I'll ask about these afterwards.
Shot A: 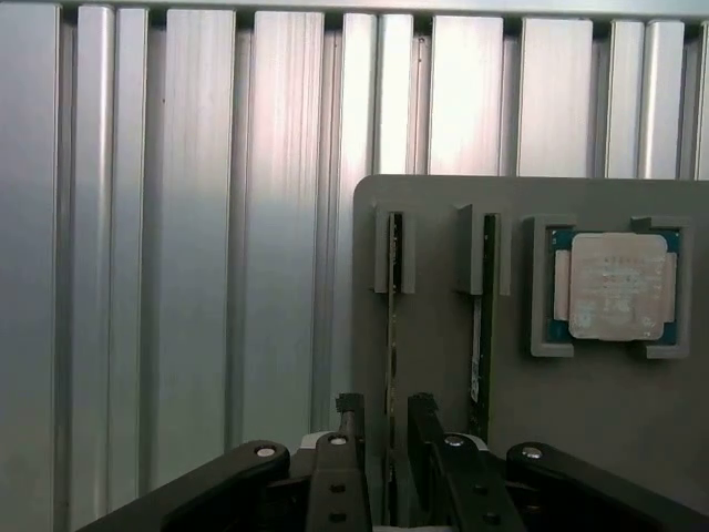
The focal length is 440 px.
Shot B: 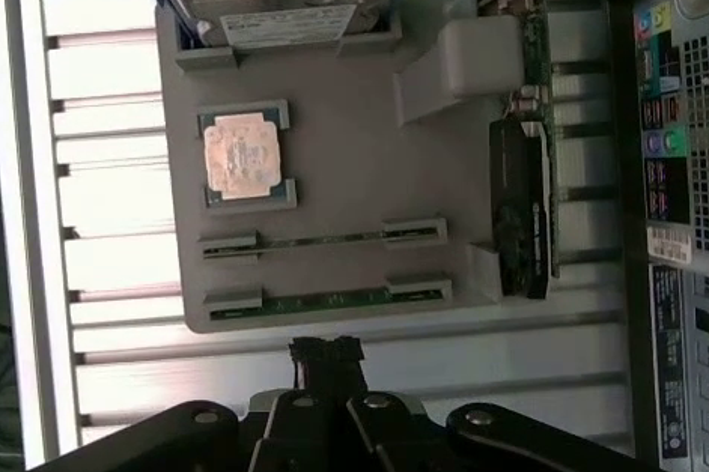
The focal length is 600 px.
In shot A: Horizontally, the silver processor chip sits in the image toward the right.
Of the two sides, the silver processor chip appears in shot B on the left.
